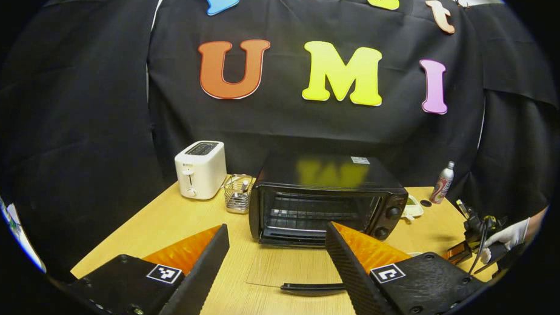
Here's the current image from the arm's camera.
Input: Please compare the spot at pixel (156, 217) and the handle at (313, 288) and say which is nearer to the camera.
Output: The handle at (313, 288) is closest.
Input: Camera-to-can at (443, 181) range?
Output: Depth: 47.8 centimetres.
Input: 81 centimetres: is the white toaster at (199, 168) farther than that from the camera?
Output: No
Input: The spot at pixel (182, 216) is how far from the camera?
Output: I'd estimate 45.7 centimetres.
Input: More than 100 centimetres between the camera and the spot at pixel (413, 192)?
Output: No
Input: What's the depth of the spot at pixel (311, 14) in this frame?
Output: Looks like 56.7 centimetres.
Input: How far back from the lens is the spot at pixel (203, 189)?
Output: It's 52.0 centimetres away.
